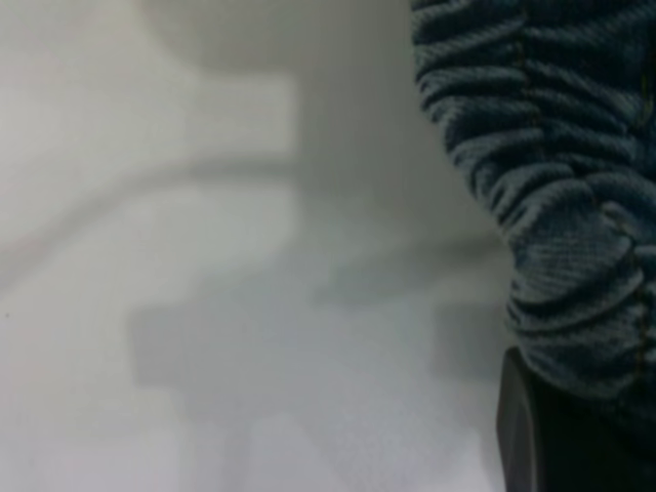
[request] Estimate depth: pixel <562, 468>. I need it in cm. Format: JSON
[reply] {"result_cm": 9}
